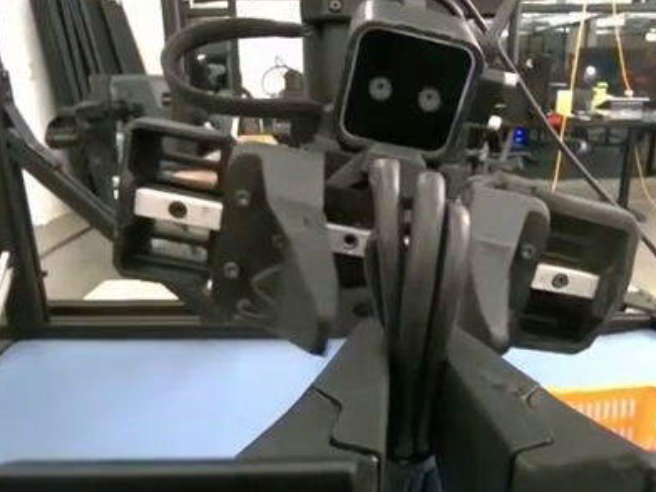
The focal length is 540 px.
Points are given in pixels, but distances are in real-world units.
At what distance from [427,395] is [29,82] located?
4.403 m

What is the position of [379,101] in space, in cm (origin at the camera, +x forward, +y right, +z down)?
(18.7, 1.7, -4.9)

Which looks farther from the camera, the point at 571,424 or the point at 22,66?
the point at 22,66

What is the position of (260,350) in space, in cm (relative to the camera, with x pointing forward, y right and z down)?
(59.6, -7.1, 11.2)

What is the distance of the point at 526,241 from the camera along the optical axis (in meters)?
0.161

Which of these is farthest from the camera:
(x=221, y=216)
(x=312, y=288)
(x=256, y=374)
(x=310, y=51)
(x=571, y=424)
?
(x=256, y=374)

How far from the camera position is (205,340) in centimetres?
62.5

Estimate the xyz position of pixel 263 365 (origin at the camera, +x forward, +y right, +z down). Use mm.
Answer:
(564, -64, 121)

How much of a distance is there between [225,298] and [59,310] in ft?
1.982

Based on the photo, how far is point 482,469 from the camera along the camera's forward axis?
2.65 inches

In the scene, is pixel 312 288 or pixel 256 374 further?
pixel 256 374

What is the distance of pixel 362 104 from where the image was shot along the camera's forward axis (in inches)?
7.38

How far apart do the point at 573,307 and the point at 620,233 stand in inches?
1.14

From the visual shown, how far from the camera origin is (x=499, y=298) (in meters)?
0.138

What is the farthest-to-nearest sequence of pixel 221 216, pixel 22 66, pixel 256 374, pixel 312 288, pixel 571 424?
pixel 22 66, pixel 256 374, pixel 221 216, pixel 312 288, pixel 571 424

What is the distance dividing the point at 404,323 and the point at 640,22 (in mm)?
4692

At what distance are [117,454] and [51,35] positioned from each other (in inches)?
161.27

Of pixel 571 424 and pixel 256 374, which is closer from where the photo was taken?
pixel 571 424

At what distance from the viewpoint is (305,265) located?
0.462 feet

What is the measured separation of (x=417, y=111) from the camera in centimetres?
18.8

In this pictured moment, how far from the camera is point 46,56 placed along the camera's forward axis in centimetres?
391.4

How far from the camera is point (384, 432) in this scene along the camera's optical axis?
6.6cm

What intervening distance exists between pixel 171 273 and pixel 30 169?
49.6 centimetres
